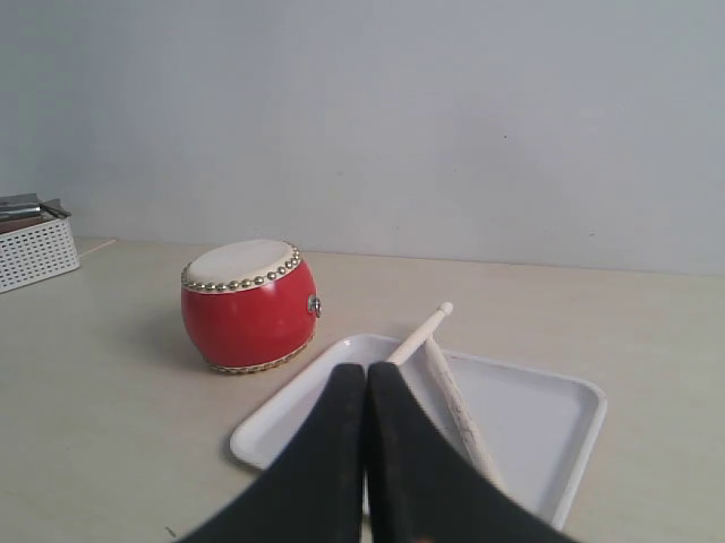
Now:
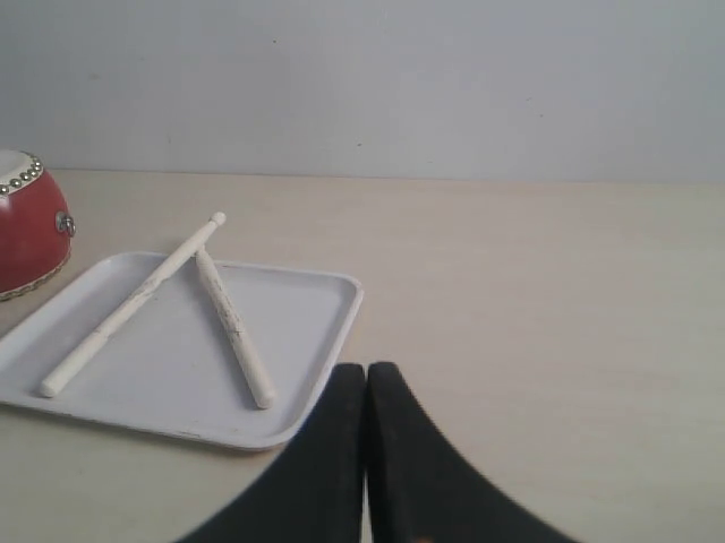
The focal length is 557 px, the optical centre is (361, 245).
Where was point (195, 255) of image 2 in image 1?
[424, 343]
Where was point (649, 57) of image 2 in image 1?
out of view
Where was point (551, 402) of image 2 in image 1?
out of view
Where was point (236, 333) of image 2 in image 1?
[469, 432]
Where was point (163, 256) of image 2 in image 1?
[394, 340]
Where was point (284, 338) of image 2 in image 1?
[519, 445]
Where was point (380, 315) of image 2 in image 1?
[629, 432]
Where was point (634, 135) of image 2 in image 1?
out of view
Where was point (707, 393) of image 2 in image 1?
out of view
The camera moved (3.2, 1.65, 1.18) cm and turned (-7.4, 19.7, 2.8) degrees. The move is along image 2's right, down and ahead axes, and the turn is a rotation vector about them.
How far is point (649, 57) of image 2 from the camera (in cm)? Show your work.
In image 1: out of view, so can't triangulate
Estimated depth ≈ 56.6 cm
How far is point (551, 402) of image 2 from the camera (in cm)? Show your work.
In image 1: out of view, so can't triangulate
Estimated depth ≈ 36.9 cm
